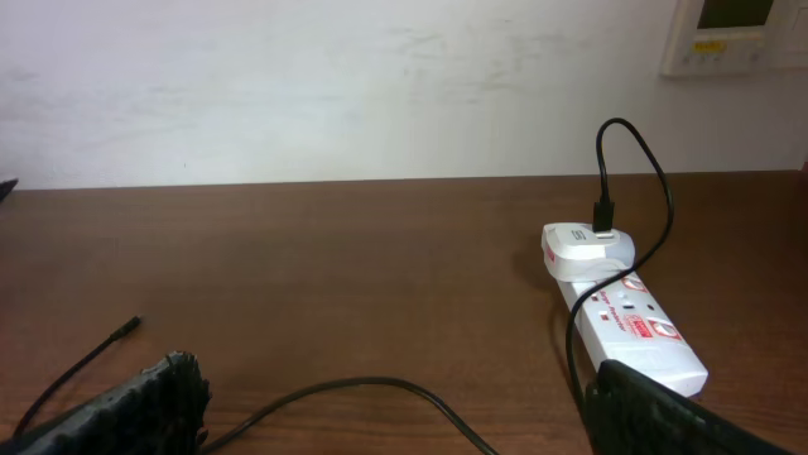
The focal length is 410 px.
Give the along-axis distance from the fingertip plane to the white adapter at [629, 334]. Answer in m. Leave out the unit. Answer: 0.166
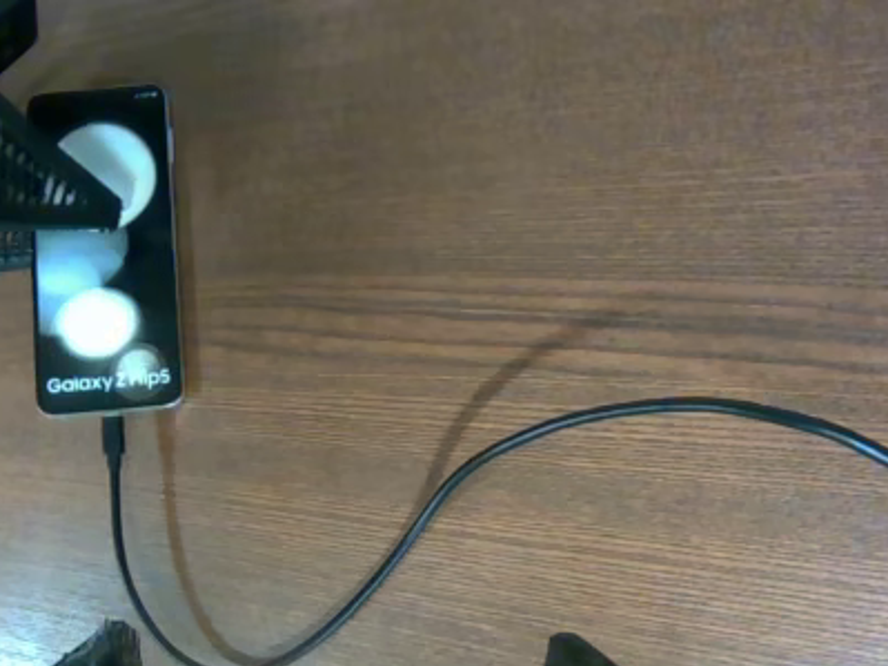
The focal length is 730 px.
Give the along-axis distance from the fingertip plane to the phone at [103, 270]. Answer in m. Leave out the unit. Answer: 0.285
